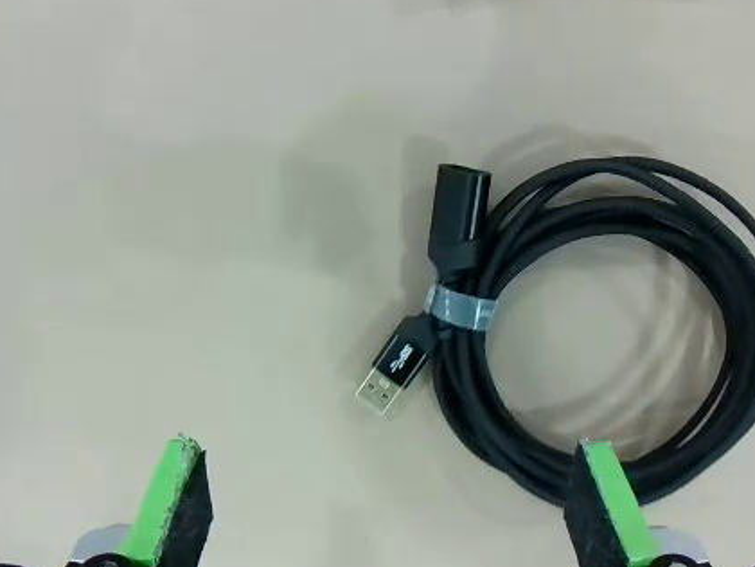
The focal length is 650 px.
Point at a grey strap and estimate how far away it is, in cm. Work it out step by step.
Position in the image: (466, 312)
Endpoints: (427, 300), (491, 317)
Size in the image = sqrt((491 - 427)^2 + (317 - 300)^2) = 66 px
Actual size: about 2.2 cm
Distance from the camera = focal length * actual size / size in the image = 650 * 2.2 / 66 = 21.7 cm
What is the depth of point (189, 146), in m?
0.218
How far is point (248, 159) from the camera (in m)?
0.218
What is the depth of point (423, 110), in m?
0.211
